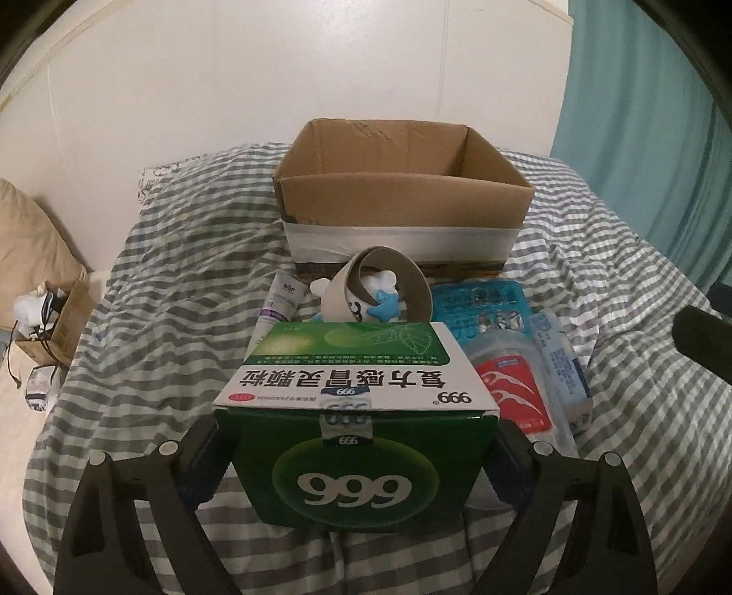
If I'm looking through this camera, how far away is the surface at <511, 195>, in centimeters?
Its depth is about 18.6 centimeters.
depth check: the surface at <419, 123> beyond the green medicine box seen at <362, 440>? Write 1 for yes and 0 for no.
1
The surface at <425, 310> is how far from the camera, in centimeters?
Its depth is about 21.9 centimeters.
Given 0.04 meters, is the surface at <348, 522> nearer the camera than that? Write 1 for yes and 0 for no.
0
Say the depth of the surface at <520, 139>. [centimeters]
44.6 centimeters, roughly.
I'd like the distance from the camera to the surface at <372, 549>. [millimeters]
Somewhere near 95 millimeters.
